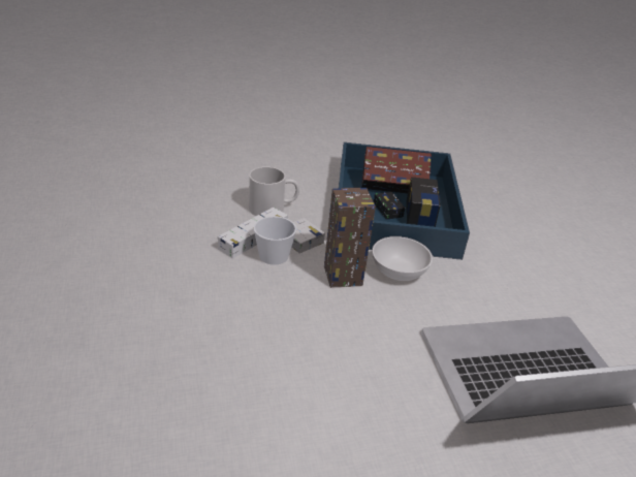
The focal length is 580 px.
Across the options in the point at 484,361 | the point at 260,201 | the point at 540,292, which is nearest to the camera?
the point at 484,361

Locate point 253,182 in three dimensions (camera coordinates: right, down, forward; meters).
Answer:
(-0.152, -0.133, 1.363)

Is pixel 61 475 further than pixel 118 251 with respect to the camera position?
No

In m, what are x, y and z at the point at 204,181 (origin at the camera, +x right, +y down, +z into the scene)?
(-0.299, -0.152, 1.529)

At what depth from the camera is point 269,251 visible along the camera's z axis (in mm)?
1227

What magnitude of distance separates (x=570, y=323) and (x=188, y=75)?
1.61 meters

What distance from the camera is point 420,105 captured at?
209.5cm

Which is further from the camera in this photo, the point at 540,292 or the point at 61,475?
the point at 540,292

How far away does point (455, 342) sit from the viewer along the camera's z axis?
1.09m

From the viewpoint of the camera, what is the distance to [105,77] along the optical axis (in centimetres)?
207.8

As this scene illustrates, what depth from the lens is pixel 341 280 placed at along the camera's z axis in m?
1.20

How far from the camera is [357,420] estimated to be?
938mm

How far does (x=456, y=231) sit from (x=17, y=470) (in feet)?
3.07

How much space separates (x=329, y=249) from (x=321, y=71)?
1.31 m

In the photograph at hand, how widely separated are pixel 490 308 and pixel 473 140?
836 mm

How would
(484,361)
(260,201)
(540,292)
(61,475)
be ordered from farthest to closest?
(260,201), (540,292), (484,361), (61,475)

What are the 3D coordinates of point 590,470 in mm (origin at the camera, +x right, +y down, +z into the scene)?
(419, 357, 896)

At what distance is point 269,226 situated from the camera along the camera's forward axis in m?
1.28

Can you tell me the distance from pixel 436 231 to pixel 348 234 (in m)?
0.26

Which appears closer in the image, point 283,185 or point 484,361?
point 484,361

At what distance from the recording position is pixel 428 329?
1109 mm

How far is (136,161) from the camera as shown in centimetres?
158.7

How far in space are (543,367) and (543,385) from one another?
255 mm
